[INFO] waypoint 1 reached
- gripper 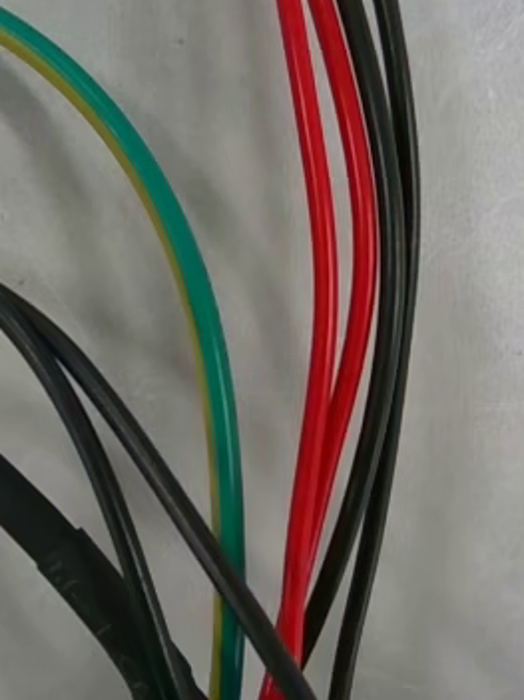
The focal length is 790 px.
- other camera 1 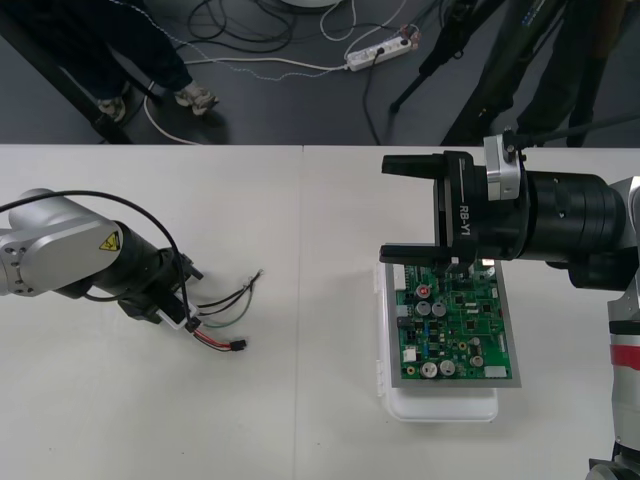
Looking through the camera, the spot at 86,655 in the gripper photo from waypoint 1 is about 90 millimetres away.
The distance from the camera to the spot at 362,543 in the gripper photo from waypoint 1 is 87 millimetres.
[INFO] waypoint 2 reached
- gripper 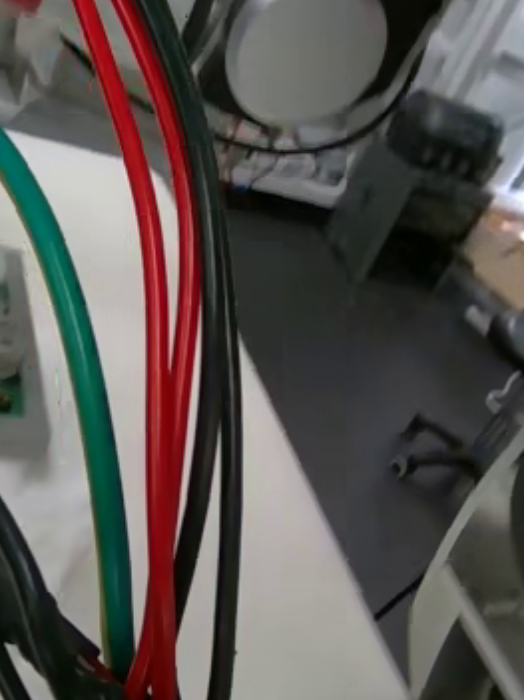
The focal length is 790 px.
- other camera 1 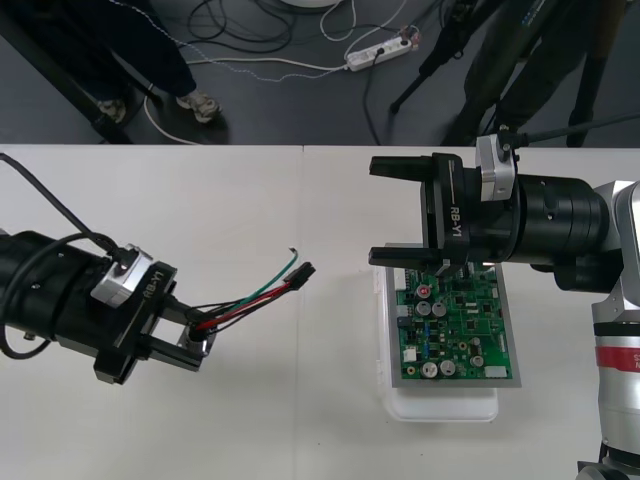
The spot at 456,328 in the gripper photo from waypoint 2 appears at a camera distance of 3096 millimetres.
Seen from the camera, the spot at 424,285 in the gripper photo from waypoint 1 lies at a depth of 90 millimetres.
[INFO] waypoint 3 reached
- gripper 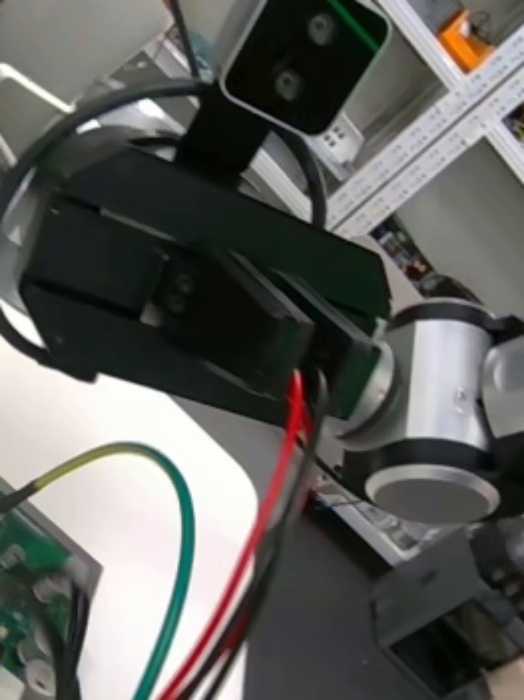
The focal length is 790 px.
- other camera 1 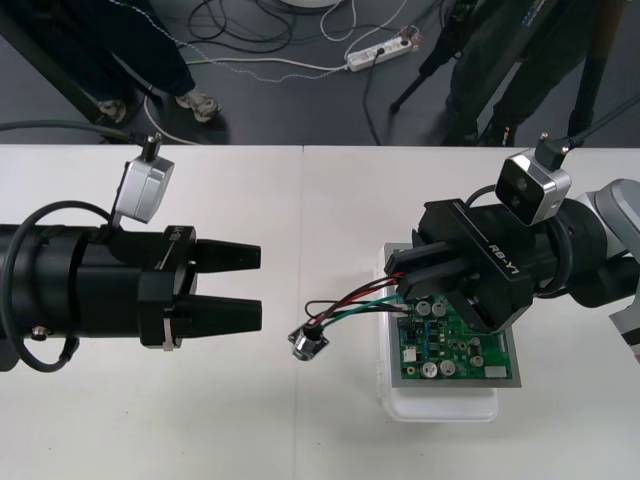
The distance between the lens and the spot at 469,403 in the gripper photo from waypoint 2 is 2576 millimetres.
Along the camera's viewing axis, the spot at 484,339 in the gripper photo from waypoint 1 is 90 millimetres out.
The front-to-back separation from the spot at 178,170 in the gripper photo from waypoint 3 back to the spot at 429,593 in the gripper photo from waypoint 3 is 2670 millimetres.
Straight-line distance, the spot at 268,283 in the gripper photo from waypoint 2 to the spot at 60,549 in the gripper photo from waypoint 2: 2416 millimetres.
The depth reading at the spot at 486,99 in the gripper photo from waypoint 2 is 3059 millimetres.
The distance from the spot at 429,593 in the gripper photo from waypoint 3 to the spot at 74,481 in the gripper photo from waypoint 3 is 2437 millimetres.
